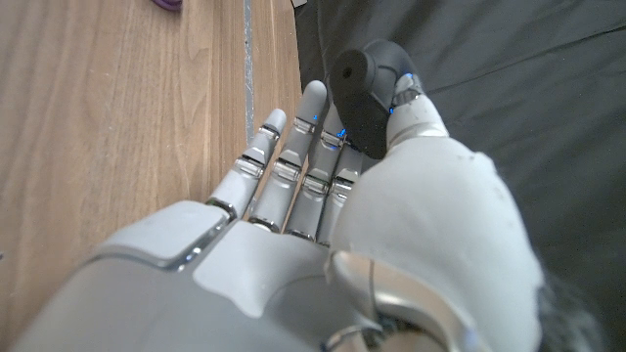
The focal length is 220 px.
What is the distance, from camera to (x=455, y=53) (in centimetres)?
52.4

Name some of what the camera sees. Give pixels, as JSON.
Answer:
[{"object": "blower", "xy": [364, 96]}]

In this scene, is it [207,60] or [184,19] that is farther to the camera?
[207,60]

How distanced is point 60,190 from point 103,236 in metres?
0.029

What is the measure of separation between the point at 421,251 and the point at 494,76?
62.9 cm

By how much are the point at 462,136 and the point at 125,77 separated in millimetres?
569

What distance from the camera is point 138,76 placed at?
15.7 cm

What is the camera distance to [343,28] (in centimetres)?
61.5

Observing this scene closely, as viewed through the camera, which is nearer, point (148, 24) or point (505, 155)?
point (148, 24)

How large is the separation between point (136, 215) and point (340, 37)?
25.45 inches

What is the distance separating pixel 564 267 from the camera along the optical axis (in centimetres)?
40.4

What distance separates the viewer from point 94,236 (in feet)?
0.386

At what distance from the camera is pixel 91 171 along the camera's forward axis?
0.397ft

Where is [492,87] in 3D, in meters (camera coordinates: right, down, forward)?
(0.397, -0.201, 0.491)

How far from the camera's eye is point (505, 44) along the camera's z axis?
1.641 feet

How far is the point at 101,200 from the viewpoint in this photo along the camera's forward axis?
0.123m

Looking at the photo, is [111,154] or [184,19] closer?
[111,154]

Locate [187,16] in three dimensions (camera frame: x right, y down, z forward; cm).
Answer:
(-13.0, -15.5, 21.8)
